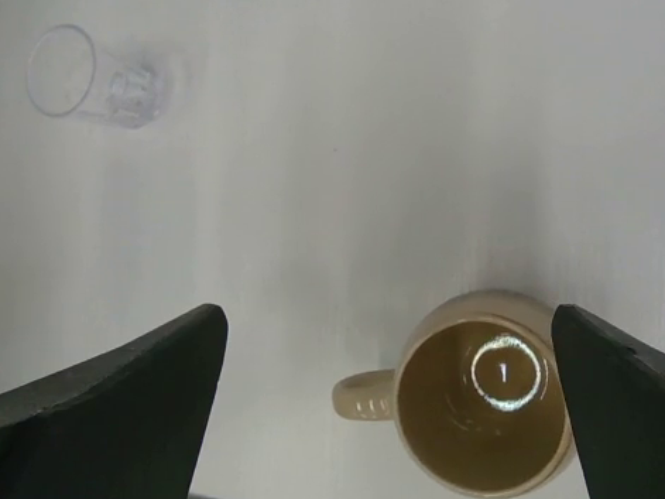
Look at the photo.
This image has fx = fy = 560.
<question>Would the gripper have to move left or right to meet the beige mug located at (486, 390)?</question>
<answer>Right</answer>
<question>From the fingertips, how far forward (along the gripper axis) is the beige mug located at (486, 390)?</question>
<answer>6.2 cm</answer>
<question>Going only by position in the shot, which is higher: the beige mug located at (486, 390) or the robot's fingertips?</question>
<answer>The robot's fingertips</answer>
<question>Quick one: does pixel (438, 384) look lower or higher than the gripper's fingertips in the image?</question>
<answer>Lower</answer>
